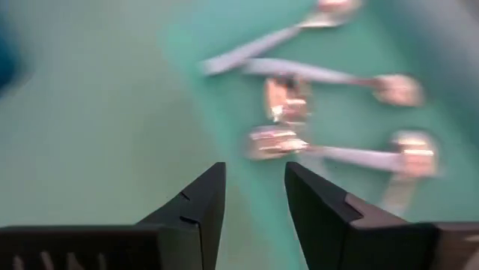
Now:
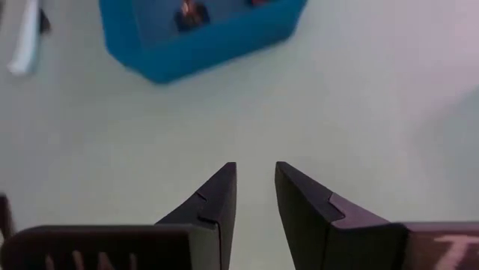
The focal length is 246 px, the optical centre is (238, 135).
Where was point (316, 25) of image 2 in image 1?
[46, 65]
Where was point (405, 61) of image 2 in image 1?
[125, 82]
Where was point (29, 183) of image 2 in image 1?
out of view
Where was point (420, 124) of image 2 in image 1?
[138, 143]
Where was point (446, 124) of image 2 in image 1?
[160, 136]
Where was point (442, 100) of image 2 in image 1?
[157, 112]
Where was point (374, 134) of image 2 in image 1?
[99, 164]
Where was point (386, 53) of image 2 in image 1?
[109, 78]
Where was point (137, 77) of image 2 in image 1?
out of view
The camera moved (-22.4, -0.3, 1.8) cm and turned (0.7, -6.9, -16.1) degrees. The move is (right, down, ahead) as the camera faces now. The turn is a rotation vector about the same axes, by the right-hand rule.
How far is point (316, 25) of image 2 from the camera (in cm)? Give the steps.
Match in image 1: (46, 65)
Lens distortion: small
Corrected for the turn = (46, 65) rotated by (-0.7, 6.9, 16.1) degrees = (114, 31)
Parallax in x = 114 - 316 = -202 px
Pixels from centre = 114 - 238 = -124 px
Depth = (focal length * move right - pixels from centre * move ahead) / parallax = (246 * (-22.4) - (-124) * 1.8) / (-202) = (-5510.4 - (-223.2)) / (-202) = -5287.2 / (-202) = 26.2 cm
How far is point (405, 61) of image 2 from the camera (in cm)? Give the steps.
Match in image 1: (125, 82)
Lens distortion: small
Corrected for the turn = (125, 82) rotated by (-0.7, 6.9, 16.1) degrees = (177, 63)
Parallax in x = 177 - 405 = -228 px
Pixels from centre = 177 - 238 = -61 px
Depth = (focal length * move right - pixels from centre * move ahead) / parallax = (246 * (-22.4) - (-61) * 1.8) / (-228) = (-5510.4 - (-109.8)) / (-228) = -5400.6 / (-228) = 23.7 cm
